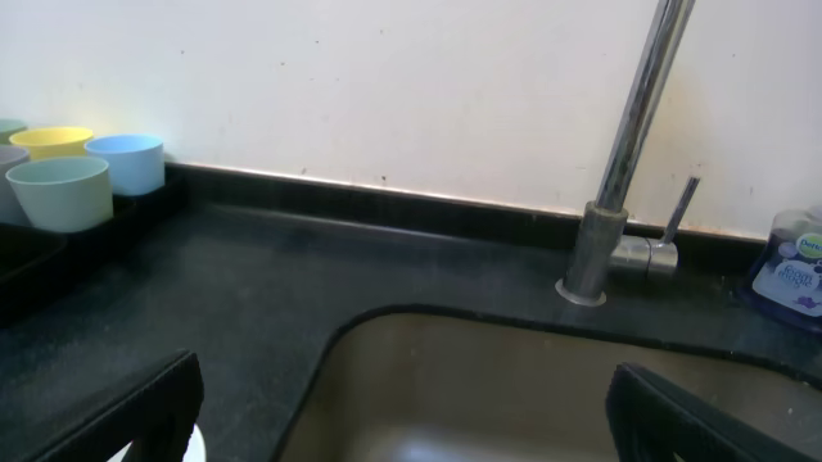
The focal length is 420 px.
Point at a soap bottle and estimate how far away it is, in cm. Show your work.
Pixel: (780, 289)
Endpoints: (780, 213), (780, 318)
Size in pixels = 318 - 213 = 105 px
Real size: about 10.4 cm
Distance from the camera = focal length * real size / size in pixels = 420 * 10.4 / 105 = 41.6 cm
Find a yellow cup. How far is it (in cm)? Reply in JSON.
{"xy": [55, 141], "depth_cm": 48.4}
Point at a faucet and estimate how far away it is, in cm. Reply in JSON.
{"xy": [606, 250], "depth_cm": 38.1}
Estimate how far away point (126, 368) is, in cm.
29.8
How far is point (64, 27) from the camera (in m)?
0.475
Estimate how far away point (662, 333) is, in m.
0.378
